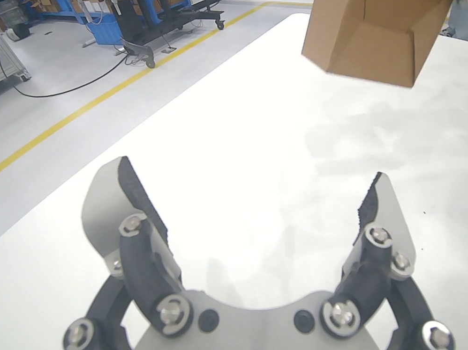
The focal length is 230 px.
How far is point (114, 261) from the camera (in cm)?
7.5
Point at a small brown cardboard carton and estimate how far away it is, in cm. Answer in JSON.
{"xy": [380, 7], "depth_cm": 15.3}
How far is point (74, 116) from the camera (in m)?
1.483
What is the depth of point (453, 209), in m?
0.242
